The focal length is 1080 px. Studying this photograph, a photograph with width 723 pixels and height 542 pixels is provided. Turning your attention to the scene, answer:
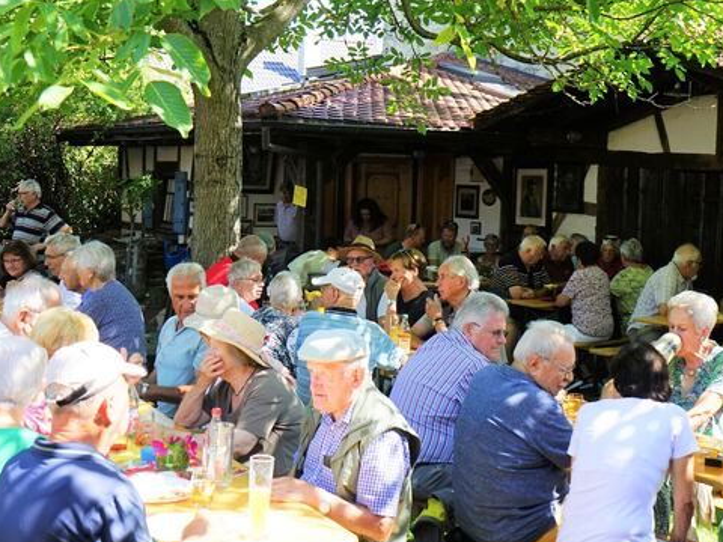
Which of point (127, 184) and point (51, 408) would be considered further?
point (127, 184)

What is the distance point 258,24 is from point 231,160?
3.46 ft

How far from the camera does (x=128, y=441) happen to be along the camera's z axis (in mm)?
5035

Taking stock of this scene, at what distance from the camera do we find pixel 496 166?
1469cm

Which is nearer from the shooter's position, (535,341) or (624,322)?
(535,341)

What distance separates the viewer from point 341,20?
10851 millimetres

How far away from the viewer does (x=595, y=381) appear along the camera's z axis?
1028 centimetres

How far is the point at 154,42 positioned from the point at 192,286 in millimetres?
2999

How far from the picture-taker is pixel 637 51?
10.2 meters

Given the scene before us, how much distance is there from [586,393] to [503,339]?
16.5 ft

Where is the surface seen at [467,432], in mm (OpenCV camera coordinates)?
(439, 671, 4497)

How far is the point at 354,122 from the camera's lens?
519 inches

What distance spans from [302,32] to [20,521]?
8893 millimetres

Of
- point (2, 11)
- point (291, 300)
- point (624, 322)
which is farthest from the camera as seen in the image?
point (624, 322)

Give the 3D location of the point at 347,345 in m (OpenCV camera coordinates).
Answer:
(-0.05, 0.28, 4.07)

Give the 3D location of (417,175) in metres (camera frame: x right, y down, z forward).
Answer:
(0.83, -1.41, 16.00)

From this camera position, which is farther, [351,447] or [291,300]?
[291,300]

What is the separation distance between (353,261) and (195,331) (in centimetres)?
333

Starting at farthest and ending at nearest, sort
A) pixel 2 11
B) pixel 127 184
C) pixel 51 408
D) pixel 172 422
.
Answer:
pixel 127 184 > pixel 172 422 > pixel 2 11 > pixel 51 408

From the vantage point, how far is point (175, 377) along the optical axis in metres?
6.30

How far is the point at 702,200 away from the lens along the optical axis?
11.6 m

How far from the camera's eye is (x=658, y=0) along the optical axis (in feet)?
25.6

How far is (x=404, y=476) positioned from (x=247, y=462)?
36.4 inches
